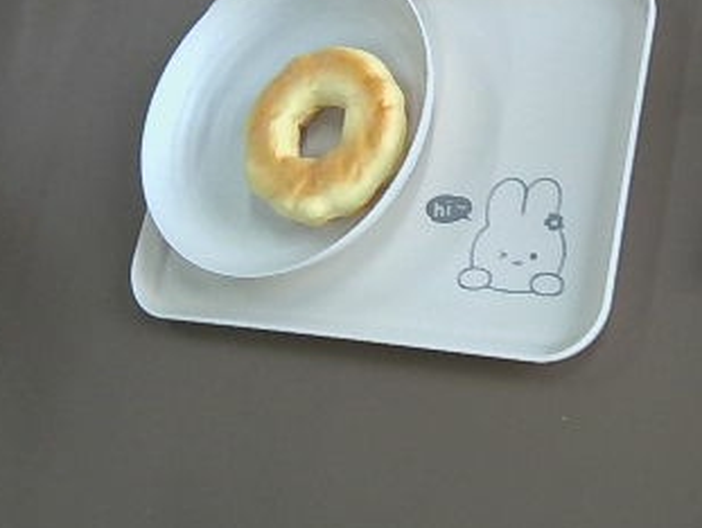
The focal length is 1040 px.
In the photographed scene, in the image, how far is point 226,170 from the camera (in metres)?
0.655

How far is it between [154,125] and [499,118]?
0.225 meters

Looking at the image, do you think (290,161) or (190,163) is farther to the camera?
(190,163)

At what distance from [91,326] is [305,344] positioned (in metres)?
0.163

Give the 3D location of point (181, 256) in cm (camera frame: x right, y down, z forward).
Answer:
(-9.6, -0.5, 61.8)

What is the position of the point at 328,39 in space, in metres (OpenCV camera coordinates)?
(-0.013, -0.137, 0.644)

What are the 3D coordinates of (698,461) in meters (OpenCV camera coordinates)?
(0.156, 0.089, 0.456)

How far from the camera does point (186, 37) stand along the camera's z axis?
0.669m

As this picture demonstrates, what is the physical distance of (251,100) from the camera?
66.1cm

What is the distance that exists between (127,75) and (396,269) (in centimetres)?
27.3

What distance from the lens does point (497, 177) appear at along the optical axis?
554 millimetres

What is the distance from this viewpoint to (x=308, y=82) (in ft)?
1.980

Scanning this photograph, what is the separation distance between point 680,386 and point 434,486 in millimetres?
134

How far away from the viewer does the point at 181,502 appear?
0.603m

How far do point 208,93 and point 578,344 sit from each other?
30.6 centimetres

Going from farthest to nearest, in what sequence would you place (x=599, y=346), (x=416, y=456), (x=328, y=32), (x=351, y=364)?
(x=328, y=32) > (x=351, y=364) > (x=416, y=456) > (x=599, y=346)

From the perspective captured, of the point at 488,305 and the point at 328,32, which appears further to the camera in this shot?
the point at 328,32

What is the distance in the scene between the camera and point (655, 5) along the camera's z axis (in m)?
0.525

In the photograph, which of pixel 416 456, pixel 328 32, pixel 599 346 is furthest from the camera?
pixel 328 32

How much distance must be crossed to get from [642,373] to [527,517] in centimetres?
8.8

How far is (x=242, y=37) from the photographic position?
2.197 ft

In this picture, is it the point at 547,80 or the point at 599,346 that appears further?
the point at 547,80

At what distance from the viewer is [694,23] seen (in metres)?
0.520
